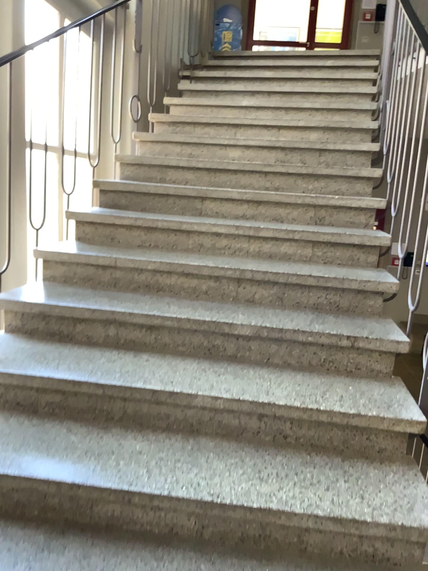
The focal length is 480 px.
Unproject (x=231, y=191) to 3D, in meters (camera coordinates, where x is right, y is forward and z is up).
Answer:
(0.11, 2.71, 0.50)

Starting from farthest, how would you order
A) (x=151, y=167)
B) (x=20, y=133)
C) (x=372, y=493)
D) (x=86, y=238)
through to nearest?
(x=151, y=167), (x=86, y=238), (x=20, y=133), (x=372, y=493)

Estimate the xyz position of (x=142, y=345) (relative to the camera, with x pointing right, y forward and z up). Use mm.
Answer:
(-278, 1886, -262)

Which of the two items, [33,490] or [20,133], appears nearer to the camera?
[33,490]

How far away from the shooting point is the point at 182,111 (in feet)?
12.2

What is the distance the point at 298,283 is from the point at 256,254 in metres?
0.35

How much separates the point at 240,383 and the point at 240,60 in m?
3.64

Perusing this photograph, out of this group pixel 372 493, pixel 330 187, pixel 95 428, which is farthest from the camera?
pixel 330 187

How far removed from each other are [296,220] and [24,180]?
4.41 feet

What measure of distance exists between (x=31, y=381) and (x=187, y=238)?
41.2 inches

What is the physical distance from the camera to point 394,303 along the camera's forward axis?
6.59 ft

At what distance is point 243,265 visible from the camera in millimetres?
2119

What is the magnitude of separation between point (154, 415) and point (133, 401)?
8 centimetres

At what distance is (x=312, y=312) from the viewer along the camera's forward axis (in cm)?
200

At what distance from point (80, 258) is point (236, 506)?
4.38ft

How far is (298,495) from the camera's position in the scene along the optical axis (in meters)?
1.31

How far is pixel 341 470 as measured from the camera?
1430 mm

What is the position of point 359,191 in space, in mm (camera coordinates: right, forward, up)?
(811, 2658, 486)

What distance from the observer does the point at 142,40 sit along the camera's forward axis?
11.7 feet

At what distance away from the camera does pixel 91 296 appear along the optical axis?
2.09m

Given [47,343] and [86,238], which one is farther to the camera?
[86,238]

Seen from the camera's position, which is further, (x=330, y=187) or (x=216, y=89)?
(x=216, y=89)

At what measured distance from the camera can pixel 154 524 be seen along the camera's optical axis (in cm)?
134
